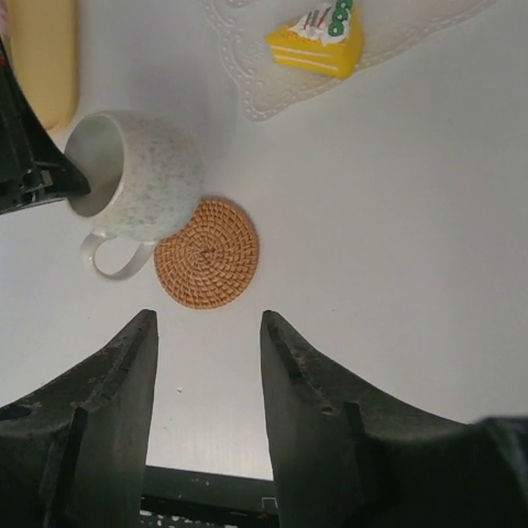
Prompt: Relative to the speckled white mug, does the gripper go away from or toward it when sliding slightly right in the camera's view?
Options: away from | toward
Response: away from

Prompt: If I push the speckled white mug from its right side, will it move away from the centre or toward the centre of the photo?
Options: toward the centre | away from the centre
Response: away from the centre

